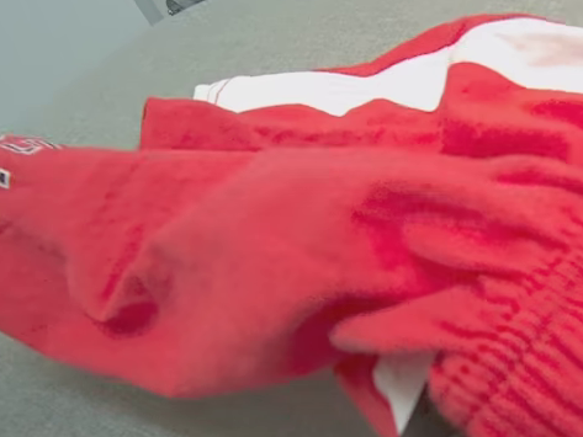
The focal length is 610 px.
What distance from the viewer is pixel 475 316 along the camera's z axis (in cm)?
8.4

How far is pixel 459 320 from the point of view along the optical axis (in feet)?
0.279

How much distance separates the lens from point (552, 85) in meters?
0.211

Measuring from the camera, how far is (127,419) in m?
0.254

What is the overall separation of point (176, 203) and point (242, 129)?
2.91 inches

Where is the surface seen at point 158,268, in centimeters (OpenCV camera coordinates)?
(-3.2, 1.3, 16.9)

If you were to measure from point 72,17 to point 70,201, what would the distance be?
88.3 cm

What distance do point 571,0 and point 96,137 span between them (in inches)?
12.37

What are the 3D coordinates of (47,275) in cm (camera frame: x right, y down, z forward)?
(-6.8, 1.7, 20.5)

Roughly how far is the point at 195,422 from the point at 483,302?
0.170 meters

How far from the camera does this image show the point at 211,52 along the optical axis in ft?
1.622

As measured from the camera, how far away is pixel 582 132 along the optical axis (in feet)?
0.592

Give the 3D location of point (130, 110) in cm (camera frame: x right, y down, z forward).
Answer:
(-10.3, -7.2, 47.0)

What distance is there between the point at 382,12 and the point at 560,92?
0.240 meters

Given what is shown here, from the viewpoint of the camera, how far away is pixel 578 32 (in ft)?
0.706

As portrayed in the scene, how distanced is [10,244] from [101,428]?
0.089m

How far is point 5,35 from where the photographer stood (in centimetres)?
94.7

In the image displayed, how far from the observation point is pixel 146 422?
24.6 cm
